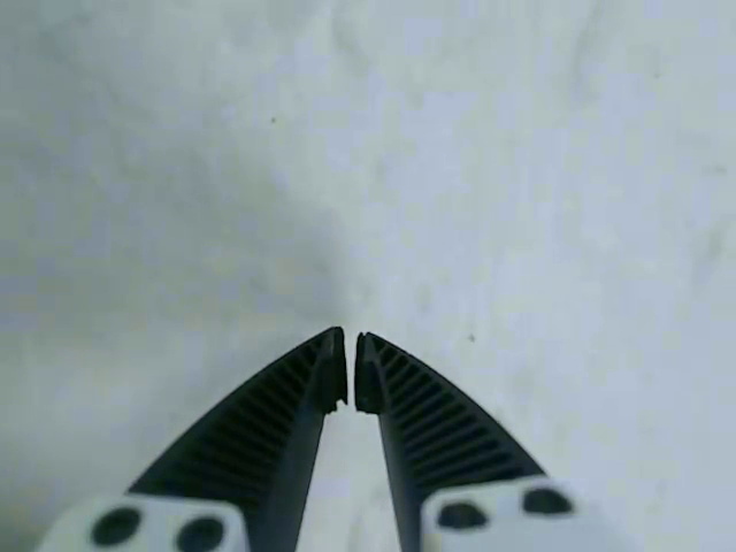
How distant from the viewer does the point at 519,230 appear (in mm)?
134

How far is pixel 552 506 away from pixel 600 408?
0.08 meters

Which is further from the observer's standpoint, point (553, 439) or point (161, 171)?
point (553, 439)

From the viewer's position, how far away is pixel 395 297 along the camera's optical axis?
136 millimetres

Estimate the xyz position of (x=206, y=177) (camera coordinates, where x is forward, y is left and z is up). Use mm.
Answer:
(125, 42, 24)

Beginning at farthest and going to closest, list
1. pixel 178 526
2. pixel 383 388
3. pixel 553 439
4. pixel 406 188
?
pixel 553 439
pixel 406 188
pixel 383 388
pixel 178 526

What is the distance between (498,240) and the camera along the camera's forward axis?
135mm

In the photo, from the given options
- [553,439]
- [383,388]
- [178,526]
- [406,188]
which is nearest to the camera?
[178,526]

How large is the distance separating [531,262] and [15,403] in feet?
0.46

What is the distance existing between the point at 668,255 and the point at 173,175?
0.13 meters

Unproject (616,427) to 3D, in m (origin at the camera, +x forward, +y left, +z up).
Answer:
(0.151, -0.069, -0.044)

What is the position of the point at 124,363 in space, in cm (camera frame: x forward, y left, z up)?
(13.4, 6.6, -2.3)

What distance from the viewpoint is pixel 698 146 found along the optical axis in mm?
133

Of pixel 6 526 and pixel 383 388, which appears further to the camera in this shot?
pixel 6 526

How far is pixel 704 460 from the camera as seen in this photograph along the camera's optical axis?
157 mm

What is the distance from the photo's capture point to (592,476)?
0.15 m

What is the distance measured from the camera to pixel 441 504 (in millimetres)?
76

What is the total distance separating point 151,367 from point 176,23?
0.08 metres

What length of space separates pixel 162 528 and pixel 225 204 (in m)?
0.08

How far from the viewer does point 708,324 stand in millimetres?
146

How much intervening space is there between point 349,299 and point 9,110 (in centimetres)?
8.9

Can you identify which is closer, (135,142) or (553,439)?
(135,142)

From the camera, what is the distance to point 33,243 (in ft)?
0.41
